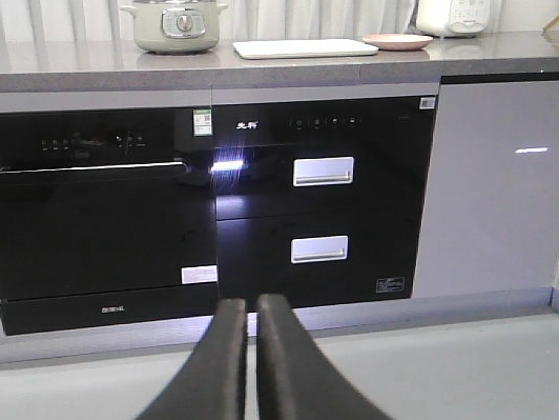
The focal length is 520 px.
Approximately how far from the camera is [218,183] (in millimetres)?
1344

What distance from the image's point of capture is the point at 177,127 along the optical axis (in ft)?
4.135

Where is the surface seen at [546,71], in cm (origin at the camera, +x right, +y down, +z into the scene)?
(69.0, -36.0, 138.7)

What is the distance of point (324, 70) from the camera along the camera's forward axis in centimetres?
126.6

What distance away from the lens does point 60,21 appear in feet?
5.503

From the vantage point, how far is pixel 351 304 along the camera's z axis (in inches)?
63.29

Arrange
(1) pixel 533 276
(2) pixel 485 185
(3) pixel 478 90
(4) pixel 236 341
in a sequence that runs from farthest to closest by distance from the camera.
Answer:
(1) pixel 533 276, (2) pixel 485 185, (3) pixel 478 90, (4) pixel 236 341

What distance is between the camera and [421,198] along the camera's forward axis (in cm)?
149.3

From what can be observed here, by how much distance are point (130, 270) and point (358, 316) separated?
713 mm

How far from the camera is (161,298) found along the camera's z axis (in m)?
1.451

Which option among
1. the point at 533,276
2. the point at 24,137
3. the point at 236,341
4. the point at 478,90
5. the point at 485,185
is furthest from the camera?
the point at 533,276

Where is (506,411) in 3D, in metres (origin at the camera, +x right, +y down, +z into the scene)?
(0.574, 0.509, 1.367)

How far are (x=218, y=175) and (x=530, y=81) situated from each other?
2.793 feet

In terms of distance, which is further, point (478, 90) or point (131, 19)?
point (131, 19)

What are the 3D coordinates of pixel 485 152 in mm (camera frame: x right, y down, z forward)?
(565, -159, 1463)

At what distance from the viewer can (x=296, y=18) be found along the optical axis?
1.831 m

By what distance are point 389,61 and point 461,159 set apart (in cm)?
35.7

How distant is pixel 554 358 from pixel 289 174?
94.0 cm

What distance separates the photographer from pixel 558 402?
1.397 m

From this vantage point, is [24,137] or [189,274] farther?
[189,274]

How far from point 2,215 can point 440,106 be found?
1145mm

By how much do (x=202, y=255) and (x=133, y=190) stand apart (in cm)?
26.7

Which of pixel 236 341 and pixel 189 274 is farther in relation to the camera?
pixel 189 274
